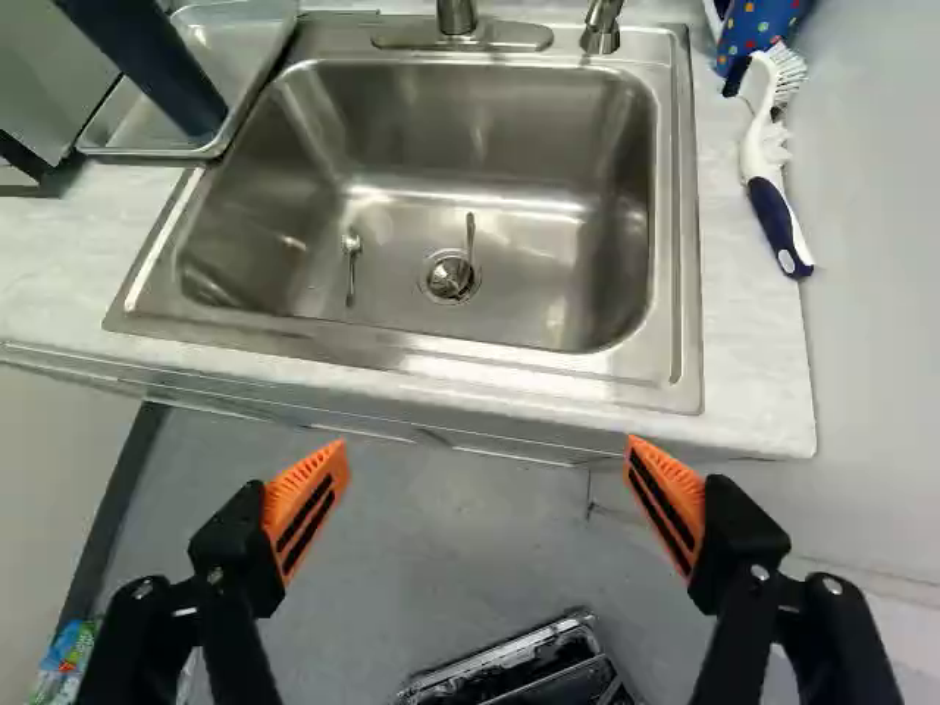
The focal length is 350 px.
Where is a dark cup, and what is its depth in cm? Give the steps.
Location: (146, 59)
Edges: (127, 75), (174, 28)
Apparent span = sqrt((174 - 127)^2 + (75 - 28)^2) = 66 px
Physical span ≈ 7.3 cm
Depth = focal length * physical span / apparent span = 350 * 7.3 / 66 = 38.7 cm
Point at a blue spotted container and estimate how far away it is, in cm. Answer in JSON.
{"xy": [757, 28], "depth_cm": 35.9}
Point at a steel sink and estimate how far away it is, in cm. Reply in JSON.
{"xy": [441, 160], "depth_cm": 60.5}
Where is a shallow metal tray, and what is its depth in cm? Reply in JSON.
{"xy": [243, 52], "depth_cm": 51.3}
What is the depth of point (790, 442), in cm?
28.8
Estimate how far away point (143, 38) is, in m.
0.345
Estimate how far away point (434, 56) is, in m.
0.473
